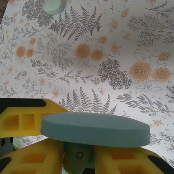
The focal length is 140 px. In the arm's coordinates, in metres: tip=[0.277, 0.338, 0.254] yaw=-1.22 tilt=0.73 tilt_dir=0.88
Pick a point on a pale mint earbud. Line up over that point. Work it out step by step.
Pale mint earbud: pixel (77, 156)
Going straight down, the gripper lands at: (78, 140)
Gap right in the image ≈ 0.003 m
Gap up in the image ≈ -0.006 m
Image right, in the arm's axes = (cos(yaw), sin(yaw)) = (cos(-1.22), sin(-1.22)) = (0.344, -0.939)
Image up, in the arm's axes = (-sin(yaw), cos(yaw)) = (0.939, 0.344)
Move = gap right · image right + gap up · image up = 0.003 · (0.344, -0.939) + (-0.006) · (0.939, 0.344) = (-0.005, -0.005) m
New position = tip + move = (0.277, 0.338) + (-0.005, -0.005) = (0.272, 0.333) m
Distance to move = √((-0.005)² + (-0.005)²) = 0.007 m
Lined up before the move (within 0.02 m)? 0.007 < 0.02, so yes
